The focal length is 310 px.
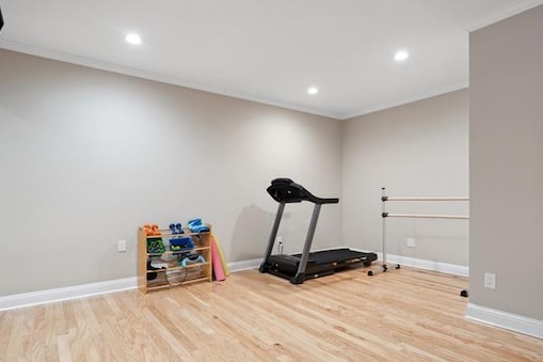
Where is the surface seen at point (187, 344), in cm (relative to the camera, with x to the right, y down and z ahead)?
(-60, 116, 214)

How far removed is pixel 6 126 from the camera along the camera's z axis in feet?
9.85

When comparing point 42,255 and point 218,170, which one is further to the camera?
point 218,170

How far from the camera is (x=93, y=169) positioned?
341 centimetres

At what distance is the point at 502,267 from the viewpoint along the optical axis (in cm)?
240

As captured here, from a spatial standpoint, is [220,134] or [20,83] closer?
[20,83]

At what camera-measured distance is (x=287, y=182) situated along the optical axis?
13.2 ft

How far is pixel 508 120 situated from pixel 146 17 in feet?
10.0

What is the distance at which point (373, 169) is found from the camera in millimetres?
5194

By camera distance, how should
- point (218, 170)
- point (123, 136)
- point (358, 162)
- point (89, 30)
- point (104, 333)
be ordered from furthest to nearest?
point (358, 162)
point (218, 170)
point (123, 136)
point (89, 30)
point (104, 333)

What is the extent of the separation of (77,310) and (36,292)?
55cm

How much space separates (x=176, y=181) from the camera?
3948 mm

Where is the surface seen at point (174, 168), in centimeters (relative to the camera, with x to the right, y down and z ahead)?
(-123, -15, 394)

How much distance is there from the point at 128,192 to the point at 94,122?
2.76 feet

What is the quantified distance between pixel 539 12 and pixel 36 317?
4.74 m

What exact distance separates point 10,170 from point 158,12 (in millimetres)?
2054

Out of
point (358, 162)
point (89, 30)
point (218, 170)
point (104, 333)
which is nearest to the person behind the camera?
point (104, 333)

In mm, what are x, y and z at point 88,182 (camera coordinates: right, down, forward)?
(-1974, 18, 3368)

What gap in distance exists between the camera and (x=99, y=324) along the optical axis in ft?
8.22

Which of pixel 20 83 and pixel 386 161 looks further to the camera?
pixel 386 161

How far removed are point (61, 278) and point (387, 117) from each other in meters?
4.89

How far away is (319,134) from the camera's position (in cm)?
546

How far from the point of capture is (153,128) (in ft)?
12.5
